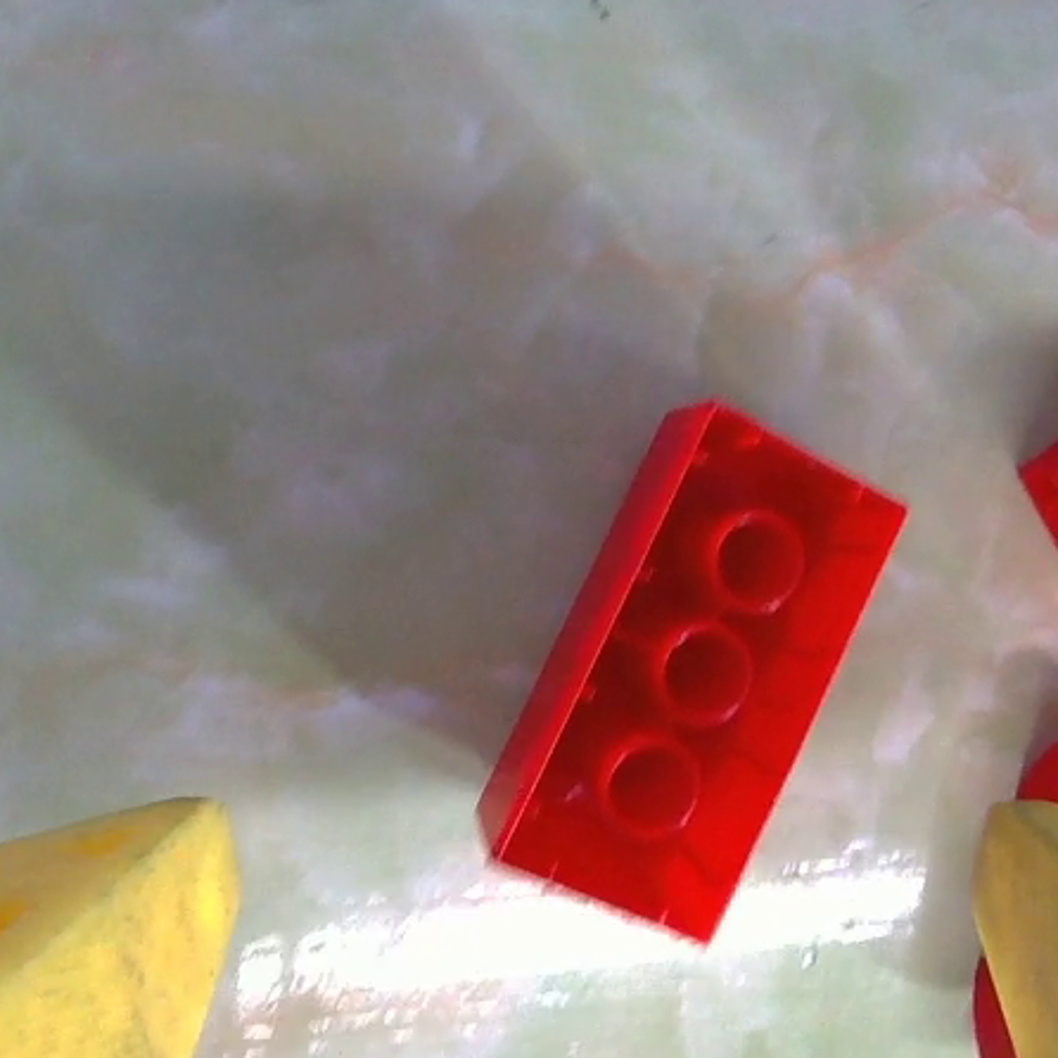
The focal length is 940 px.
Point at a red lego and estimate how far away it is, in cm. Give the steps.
Pixel: (648, 757)
Edges: (585, 892), (792, 447)
Span in the image = √((792 - 585)² + (892 - 447)²) = 491 px
Actual span ≈ 6.4 cm
Distance = focal length × actual span / span in the image = 940 × 6.4 / 491 = 12.3 cm
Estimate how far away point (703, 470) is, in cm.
12.5
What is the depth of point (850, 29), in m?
0.146
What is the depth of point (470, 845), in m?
0.135
